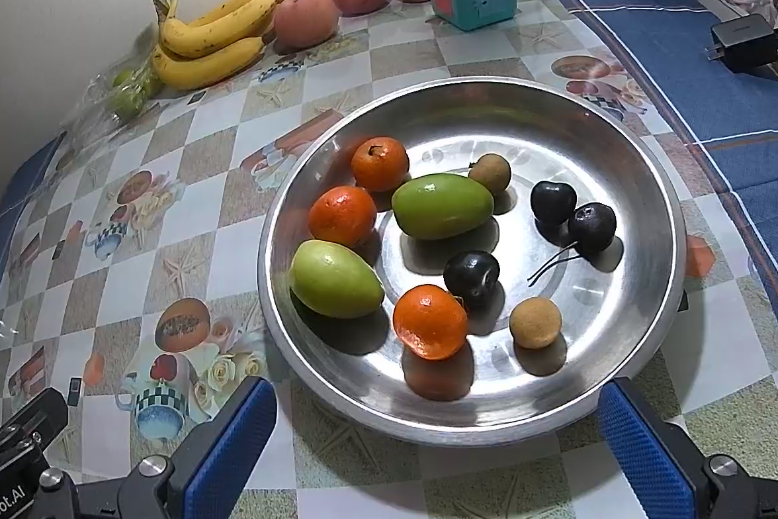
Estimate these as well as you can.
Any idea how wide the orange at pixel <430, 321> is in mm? around 36mm
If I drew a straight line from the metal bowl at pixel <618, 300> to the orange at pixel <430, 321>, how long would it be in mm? around 101mm
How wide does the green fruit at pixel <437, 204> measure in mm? around 35mm
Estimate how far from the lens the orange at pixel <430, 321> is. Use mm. around 181mm
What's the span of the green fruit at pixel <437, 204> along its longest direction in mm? around 54mm
